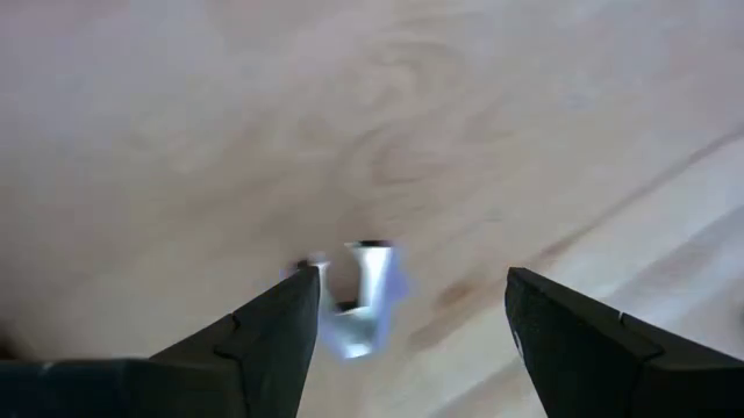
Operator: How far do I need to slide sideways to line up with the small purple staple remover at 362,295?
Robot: Left by 1.6 centimeters
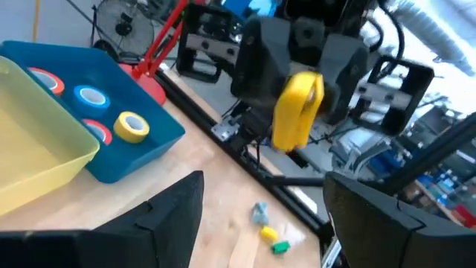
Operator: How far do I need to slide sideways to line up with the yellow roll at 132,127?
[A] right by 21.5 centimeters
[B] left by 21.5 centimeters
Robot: [B] left by 21.5 centimeters
